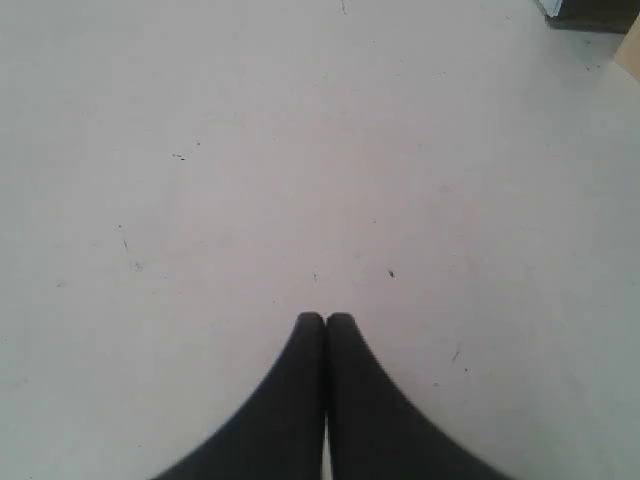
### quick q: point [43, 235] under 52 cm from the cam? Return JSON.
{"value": true}

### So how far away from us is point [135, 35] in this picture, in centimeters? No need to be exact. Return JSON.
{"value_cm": 38}

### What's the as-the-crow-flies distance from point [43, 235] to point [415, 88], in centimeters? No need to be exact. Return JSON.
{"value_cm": 26}

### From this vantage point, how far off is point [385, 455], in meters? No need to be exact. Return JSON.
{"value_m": 0.06}

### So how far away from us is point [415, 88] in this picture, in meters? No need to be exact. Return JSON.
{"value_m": 0.36}

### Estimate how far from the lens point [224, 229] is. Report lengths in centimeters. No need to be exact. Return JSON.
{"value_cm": 26}

